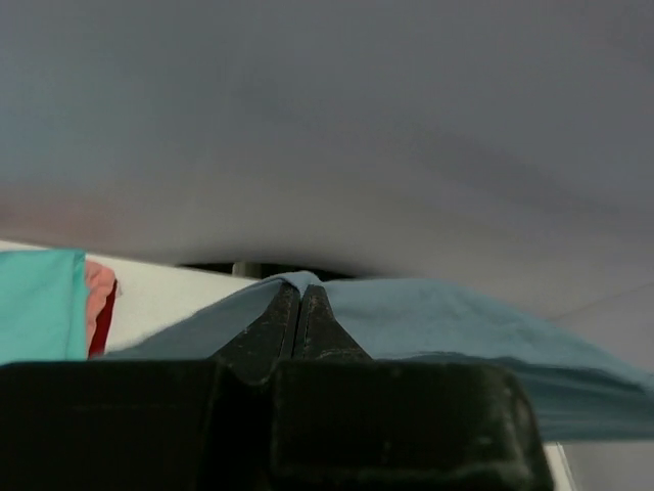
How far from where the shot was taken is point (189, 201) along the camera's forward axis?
50.2 centimetres

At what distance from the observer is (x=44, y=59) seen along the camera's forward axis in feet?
1.046

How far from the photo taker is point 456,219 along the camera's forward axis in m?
0.575

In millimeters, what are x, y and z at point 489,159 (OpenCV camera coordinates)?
(198, -105, 464)

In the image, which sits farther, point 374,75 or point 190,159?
point 190,159

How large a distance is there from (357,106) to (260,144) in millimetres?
110

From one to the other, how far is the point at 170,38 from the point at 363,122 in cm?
19.1

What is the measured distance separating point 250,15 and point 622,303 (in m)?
0.855

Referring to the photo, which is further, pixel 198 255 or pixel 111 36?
pixel 198 255

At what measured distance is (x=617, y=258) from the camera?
2.218 ft

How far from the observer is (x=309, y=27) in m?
0.316

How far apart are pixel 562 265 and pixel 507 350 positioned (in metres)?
0.543

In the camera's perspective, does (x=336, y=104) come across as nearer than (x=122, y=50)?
No

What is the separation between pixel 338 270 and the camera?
0.699 m

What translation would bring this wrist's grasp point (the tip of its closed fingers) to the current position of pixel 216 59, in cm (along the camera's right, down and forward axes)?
(-8.1, -17.6, 18.6)

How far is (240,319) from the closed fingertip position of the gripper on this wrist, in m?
0.066

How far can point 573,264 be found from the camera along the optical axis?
0.696m

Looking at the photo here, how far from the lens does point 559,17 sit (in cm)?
32.3

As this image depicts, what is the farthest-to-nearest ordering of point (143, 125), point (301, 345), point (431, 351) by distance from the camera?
point (143, 125) > point (431, 351) > point (301, 345)

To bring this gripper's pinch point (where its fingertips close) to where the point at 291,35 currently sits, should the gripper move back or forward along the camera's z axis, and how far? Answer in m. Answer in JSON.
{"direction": "forward", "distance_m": 0.172}

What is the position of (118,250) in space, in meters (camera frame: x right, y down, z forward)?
(-0.294, 0.001, 0.583)

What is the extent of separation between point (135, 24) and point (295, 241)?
36.0 cm

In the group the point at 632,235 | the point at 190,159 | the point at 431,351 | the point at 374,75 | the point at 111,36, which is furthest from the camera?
the point at 632,235

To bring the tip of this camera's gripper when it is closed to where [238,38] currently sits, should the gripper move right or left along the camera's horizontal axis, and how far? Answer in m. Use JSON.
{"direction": "left", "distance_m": 0.059}

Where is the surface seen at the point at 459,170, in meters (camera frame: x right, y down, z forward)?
(0.168, -0.095, 0.481)

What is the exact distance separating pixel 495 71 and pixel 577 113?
117 mm

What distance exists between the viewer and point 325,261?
2.185 feet
